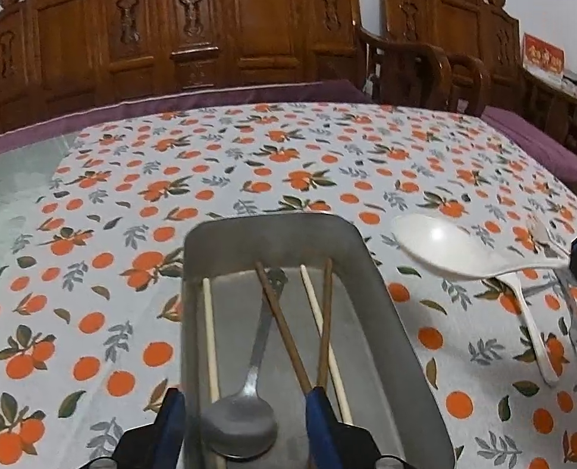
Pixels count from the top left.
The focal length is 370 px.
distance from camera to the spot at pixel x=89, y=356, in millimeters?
approx. 220 millimeters
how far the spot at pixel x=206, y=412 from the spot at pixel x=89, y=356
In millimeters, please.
approx. 105 millimeters
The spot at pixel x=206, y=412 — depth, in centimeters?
approx. 18.1 centimeters
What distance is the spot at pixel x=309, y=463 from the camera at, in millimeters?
approx. 173 millimeters
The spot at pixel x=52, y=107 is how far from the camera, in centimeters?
approx. 108.0 centimeters
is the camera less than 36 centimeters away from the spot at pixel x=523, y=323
yes
